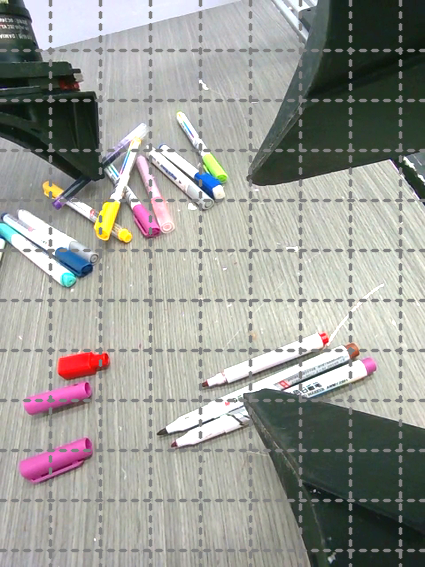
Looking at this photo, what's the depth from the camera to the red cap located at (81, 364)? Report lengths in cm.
23.8

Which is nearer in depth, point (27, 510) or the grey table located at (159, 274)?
point (27, 510)

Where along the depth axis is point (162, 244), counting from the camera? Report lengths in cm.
30.7

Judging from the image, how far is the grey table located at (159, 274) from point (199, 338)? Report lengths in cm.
7.1

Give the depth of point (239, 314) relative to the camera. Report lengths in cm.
25.4

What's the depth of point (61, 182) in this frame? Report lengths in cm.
38.6

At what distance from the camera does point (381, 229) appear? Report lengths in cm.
27.7

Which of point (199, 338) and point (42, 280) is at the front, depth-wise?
point (199, 338)

